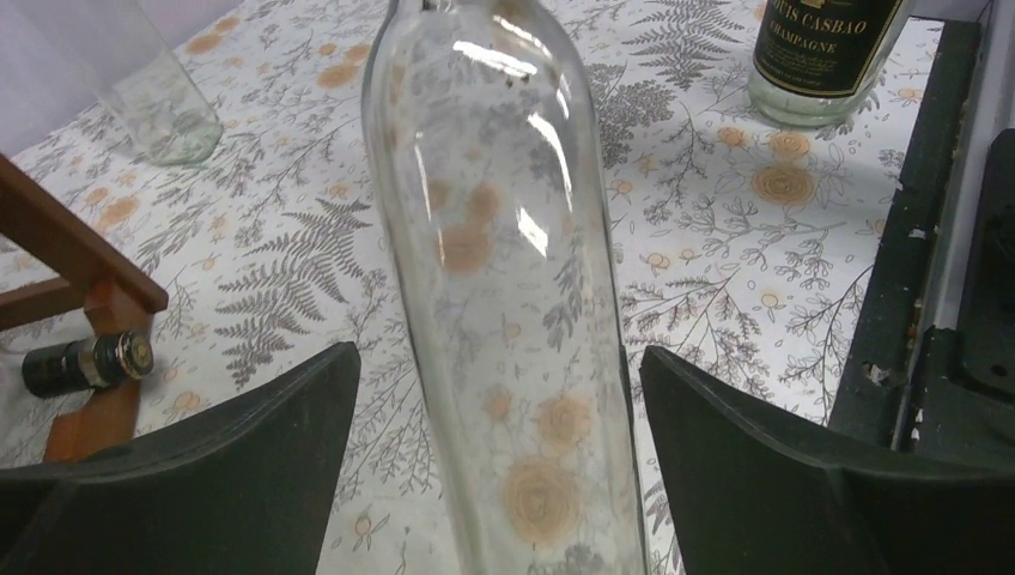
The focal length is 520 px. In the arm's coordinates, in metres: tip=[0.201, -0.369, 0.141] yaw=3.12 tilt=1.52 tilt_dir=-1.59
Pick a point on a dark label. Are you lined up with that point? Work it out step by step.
Dark label: pixel (819, 36)
Spot straight below the gripper: (536, 491)
Gap right in the picture ≈ 0.189 m
Gap up in the picture ≈ 0.240 m
Picture right, in the arm's axes = (cos(yaw), sin(yaw)) = (cos(3.12), sin(3.12)) = (-1.000, 0.022)
Picture up, in the arm's axes = (-sin(yaw), cos(yaw)) = (-0.022, -1.000)
Move = gap right * picture right + gap up * picture up = 0.189 * (-1.000, 0.022) + 0.240 * (-0.022, -1.000) = (-0.194, -0.236) m
New position = tip + move = (0.201, -0.369) + (-0.194, -0.236) = (0.007, -0.605) m
Distance to move = sqrt((-0.194)^2 + (-0.236)^2) = 0.306 m
Lined up (within 0.02 m)? 0.306 >= 0.02, so no
